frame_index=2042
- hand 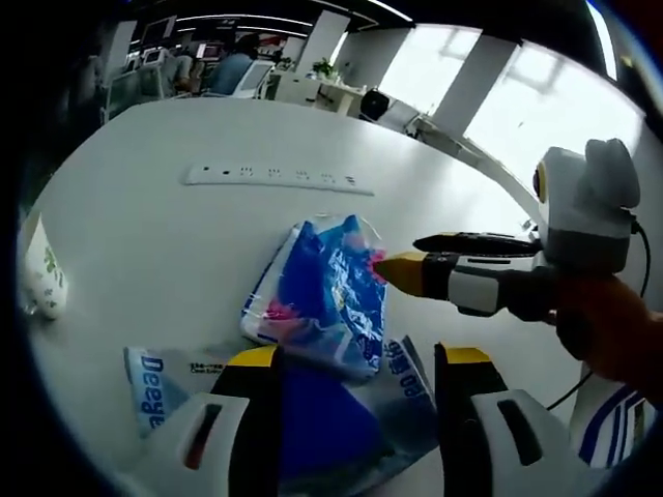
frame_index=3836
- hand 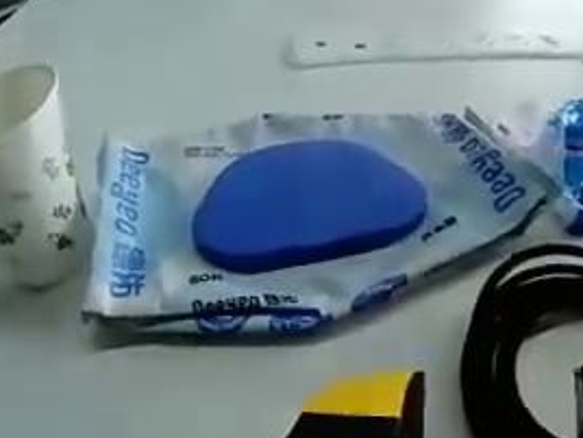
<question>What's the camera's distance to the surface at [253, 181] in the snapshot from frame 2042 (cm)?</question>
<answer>around 26.0 cm</answer>
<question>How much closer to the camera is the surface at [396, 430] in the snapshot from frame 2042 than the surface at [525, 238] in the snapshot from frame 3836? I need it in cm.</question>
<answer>8.3 cm</answer>
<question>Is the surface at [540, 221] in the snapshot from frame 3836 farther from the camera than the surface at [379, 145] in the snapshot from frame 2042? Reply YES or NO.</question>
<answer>NO</answer>
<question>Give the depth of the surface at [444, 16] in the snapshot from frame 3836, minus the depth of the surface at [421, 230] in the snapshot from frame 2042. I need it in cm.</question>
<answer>10.3 cm</answer>
